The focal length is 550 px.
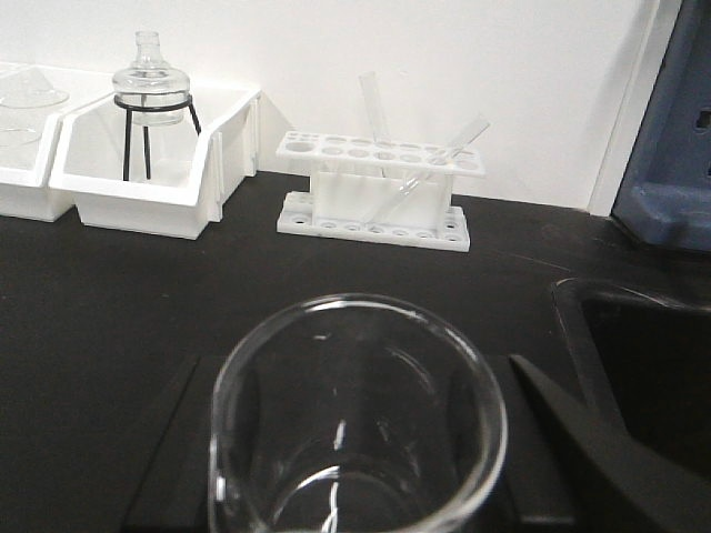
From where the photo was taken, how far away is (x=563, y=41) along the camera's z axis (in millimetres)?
644

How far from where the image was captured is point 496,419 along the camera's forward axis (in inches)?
3.78

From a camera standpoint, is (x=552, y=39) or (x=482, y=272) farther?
(x=552, y=39)

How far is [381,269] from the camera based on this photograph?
57.8 centimetres

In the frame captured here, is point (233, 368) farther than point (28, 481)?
No

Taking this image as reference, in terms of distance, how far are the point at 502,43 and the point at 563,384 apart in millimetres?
409

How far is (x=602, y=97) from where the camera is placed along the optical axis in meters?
0.670

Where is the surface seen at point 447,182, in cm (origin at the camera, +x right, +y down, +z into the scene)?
(10.4, -7.2, 60.6)

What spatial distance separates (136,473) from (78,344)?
1.373 ft

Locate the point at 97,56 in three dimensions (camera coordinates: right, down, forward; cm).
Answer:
(-33.4, -25.2, 73.1)

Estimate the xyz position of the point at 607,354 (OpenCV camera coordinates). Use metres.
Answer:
(0.271, 0.114, 0.591)

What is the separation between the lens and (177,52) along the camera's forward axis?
71.3cm

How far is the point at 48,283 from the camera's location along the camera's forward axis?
517 mm

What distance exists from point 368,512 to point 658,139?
2.196 feet

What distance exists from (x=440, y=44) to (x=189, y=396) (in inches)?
25.19

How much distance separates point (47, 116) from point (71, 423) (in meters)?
0.408

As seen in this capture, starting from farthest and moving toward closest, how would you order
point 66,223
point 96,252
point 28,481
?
point 66,223, point 96,252, point 28,481

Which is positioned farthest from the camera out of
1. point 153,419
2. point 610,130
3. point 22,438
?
point 610,130

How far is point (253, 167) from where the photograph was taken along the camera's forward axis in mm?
749

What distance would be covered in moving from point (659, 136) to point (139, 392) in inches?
24.43

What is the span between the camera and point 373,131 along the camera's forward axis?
2.220ft

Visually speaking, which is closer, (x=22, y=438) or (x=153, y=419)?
(x=153, y=419)

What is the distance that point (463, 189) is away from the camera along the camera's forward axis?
2.478ft
